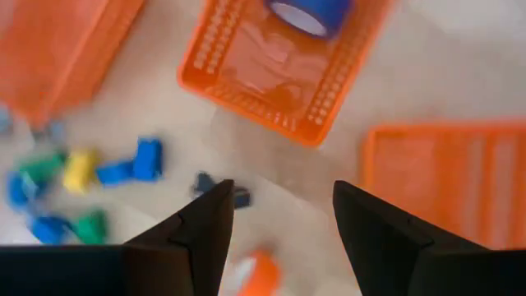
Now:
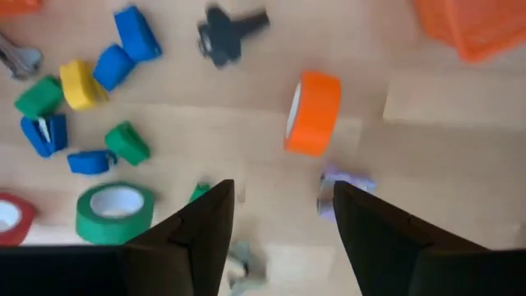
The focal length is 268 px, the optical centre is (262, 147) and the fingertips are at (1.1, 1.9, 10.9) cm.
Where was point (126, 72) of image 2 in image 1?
[123, 184]
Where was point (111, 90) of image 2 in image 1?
[105, 188]
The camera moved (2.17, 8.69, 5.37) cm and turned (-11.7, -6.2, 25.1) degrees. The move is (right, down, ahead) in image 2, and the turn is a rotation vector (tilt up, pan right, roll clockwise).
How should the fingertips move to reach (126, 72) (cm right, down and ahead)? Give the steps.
Same point in image 1: (123, 184)
Lens distortion: small
Corrected for the turn = (123, 184) rotated by (11.7, 6.2, -25.1) degrees = (175, 176)
Shift in y = 176 - 72 = 104 px
Pixels from centre = 176 - 147 = 29 px
Depth = (focal length * move down - pixels from centre * move ahead) / shift = (268 * 8.69 - 29 * 5.37) / 104 = (2328.92 - 155.73) / 104 = 2173.19 / 104 = 20.9 cm
Right of the camera = (x - centre x) * depth / focal length = (126 - 262) * 20.9 / 268 = -10.6 cm
Down from the camera = (y - centre y) * depth / focal length = (72 - 147) * 20.9 / 268 = -5.8 cm
Offset = (right, down, depth) - fingertips = (-10.6, -5.8, 20.9) - (1.1, 1.9, 10.9) = (-11.7, -7.7, 10.0) cm
Between the fingers? no
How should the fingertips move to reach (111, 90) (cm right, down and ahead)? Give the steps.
Same point in image 1: (105, 188)
Lens distortion: small
Corrected for the turn = (105, 188) rotated by (11.7, 6.2, -25.1) degrees = (163, 186)
Shift in y = 186 - 90 = 96 px
Pixels from centre = 186 - 147 = 39 px
Depth = (focal length * move down - pixels from centre * move ahead) / shift = (268 * 8.69 - 39 * 5.37) / 96 = (2328.92 - 209.43) / 96 = 2119.49 / 96 = 22.1 cm
Right of the camera: about -12.6 cm
Down from the camera: about -4.8 cm
Offset = (right, down, depth) - fingertips = (-12.6, -4.8, 22.1) - (1.1, 1.9, 10.9) = (-13.7, -6.7, 11.2) cm
Between the fingers? no
